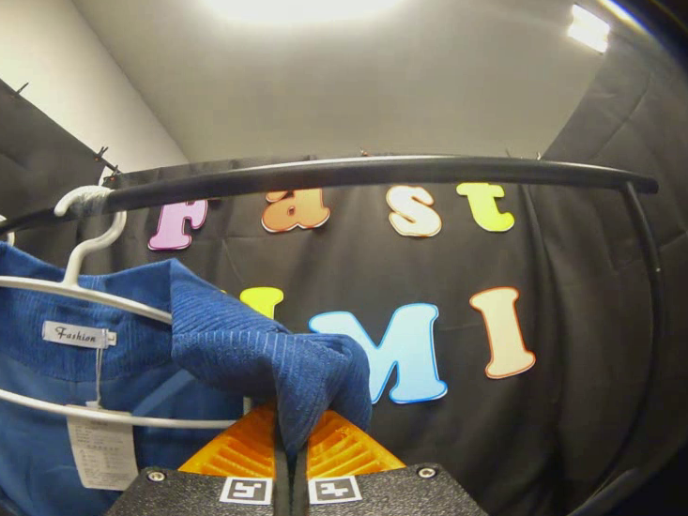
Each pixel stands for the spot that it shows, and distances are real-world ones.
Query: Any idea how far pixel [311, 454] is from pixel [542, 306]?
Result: 97.4 centimetres
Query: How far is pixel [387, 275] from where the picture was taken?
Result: 85.0 centimetres
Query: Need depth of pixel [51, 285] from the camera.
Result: 12.1 centimetres
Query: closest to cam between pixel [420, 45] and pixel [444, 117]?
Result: pixel [420, 45]
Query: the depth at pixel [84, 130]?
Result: 123.3 centimetres
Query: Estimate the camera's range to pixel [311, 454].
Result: 8.7 centimetres
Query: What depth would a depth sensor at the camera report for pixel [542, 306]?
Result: 79.9 centimetres
